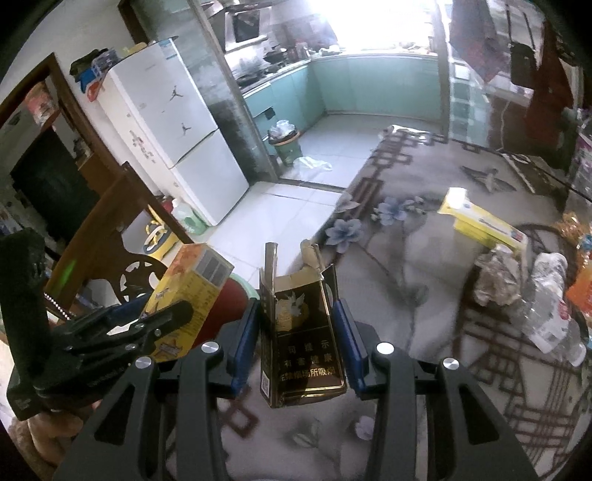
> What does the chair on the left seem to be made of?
The chair seems to be made of dark brown wood.
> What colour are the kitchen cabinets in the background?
Pale blue-green.
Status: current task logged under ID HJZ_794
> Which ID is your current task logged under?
My current task is logged under ID HJZ_794.
> what depth is pixel (240, 80) at
I need it in millimetres.
1570
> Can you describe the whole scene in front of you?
I'm looking over a table with a grey, flower-patterned covering, with an open dark and gold box between my black and blue gripper fingers. Some packaging and a clear plastic bottle lie on the right side of the table, and another gripper on the left is by a yellow box. Behind the table there is a white fridge and a bright kitchen with a tiled floor.
